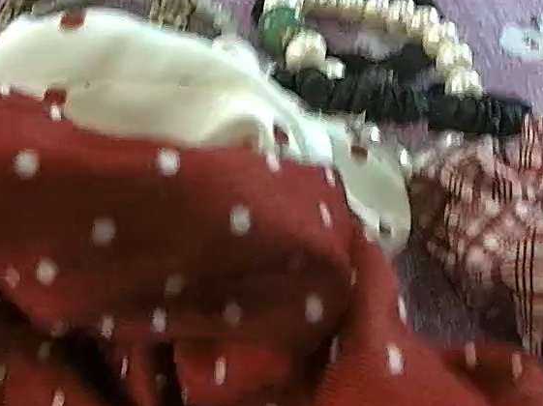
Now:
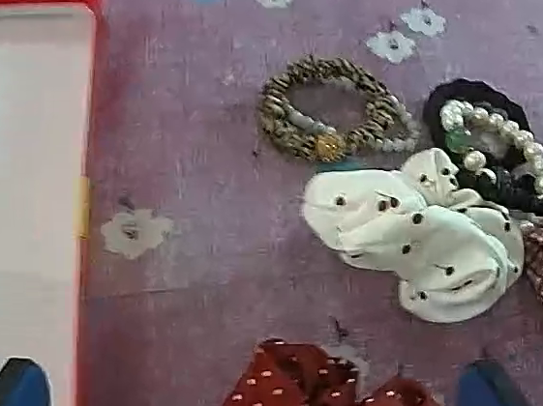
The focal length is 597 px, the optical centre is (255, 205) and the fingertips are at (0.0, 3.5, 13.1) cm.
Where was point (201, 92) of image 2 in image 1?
out of view
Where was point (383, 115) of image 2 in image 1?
[172, 15]
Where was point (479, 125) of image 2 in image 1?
[349, 18]
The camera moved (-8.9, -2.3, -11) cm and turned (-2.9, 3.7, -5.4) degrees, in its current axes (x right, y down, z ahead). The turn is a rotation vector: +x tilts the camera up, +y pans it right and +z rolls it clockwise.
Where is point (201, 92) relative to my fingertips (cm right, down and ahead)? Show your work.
Match in image 1: out of view, so can't triangulate
Depth by eye ≈ 27.8 cm
Right of the camera = (x − centre x) × depth ÷ focal length = (201 − 255) × 27.8 ÷ 597 = -2.5 cm
Down from the camera = (y − centre y) × depth ÷ focal length = (92 − 205) × 27.8 ÷ 597 = -5.3 cm
Offset = (right, down, depth) − fingertips = (-2.5, -5.3, 27.8) − (0.0, 3.5, 13.1) = (-2.5, -8.8, 14.7) cm
If I closed now, would that point be between the fingertips? no
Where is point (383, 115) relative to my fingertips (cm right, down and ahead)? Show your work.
Match in image 1: (172, 15)
Lens distortion: small
With the camera's turn undone = (172, 15) rotated by (2.9, -3.7, 5.4) degrees = (151, -30)
Parallax in x = 151 − 383 = -232 px
Pixels from centre = 151 − 255 = -104 px
Depth = (focal length × move right − pixels from centre × move ahead) ÷ parallax = (597 × (-8.9) − (-104) × (-11)) ÷ (-232) = (-5313.3 − 1144) ÷ (-232) = -6457.3 ÷ (-232) = 27.8 cm
Right of the camera ≈ 6.1 cm
Down from the camera ≈ -4.3 cm
Offset = (right, down, depth) − fingertips = (6.1, -4.3, 27.8) − (0.0, 3.5, 13.1) = (6.1, -7.8, 14.7) cm
If I closed now, would that point be between the fingertips? no
